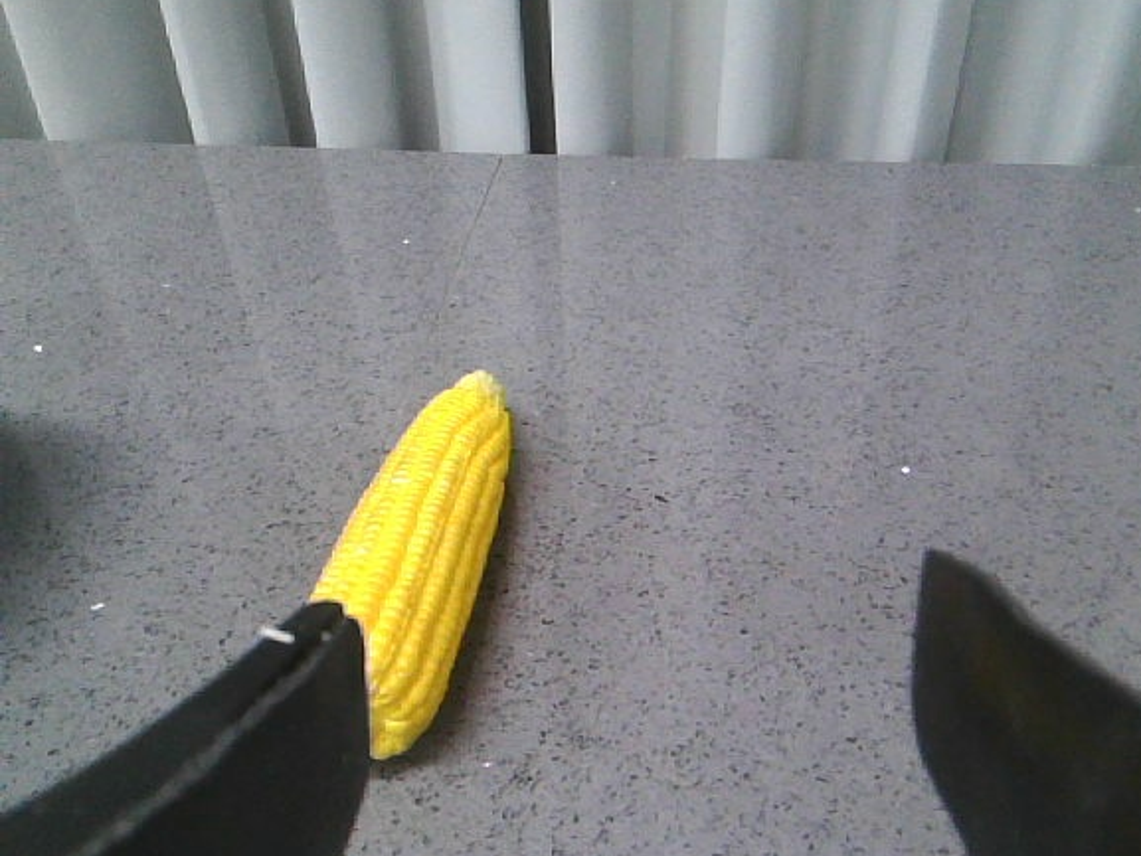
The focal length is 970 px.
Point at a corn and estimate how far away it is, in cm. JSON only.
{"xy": [402, 572], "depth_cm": 30.6}
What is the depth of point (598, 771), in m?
0.302
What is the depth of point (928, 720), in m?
0.114
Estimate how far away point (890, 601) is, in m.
0.358
